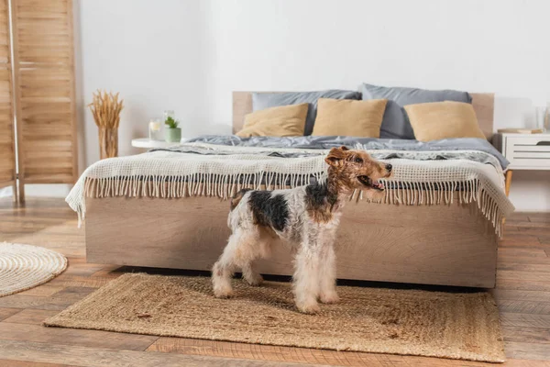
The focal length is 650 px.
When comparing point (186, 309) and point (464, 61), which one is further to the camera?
point (464, 61)

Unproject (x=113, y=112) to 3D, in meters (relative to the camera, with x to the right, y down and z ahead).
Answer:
(-1.23, -0.54, 4.96)

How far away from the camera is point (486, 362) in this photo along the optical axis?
1993mm

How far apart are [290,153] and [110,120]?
219 centimetres

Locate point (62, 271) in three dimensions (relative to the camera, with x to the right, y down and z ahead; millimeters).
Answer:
(-991, 409, 3045)

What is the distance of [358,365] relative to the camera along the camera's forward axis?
197 centimetres

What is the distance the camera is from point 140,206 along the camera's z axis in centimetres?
293

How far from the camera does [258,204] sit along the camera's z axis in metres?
2.49

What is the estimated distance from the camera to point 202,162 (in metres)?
2.89

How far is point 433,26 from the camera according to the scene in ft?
15.3

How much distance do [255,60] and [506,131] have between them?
190 centimetres

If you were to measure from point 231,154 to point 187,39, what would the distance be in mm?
2114

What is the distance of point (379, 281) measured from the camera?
2771 millimetres

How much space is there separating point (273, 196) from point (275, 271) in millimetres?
482

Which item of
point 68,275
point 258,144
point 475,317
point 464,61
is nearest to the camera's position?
point 475,317

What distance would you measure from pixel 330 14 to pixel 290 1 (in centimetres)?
32

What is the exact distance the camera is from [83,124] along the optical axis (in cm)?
530

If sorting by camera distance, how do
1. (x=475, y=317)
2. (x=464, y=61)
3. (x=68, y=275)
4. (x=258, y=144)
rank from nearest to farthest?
(x=475, y=317) → (x=68, y=275) → (x=258, y=144) → (x=464, y=61)

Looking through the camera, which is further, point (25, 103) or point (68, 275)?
point (25, 103)

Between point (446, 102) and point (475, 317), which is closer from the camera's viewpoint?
point (475, 317)

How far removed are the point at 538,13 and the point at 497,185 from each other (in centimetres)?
242

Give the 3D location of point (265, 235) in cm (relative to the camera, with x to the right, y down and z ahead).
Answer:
(-4, 20, 254)

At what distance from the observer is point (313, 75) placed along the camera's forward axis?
4.88 m
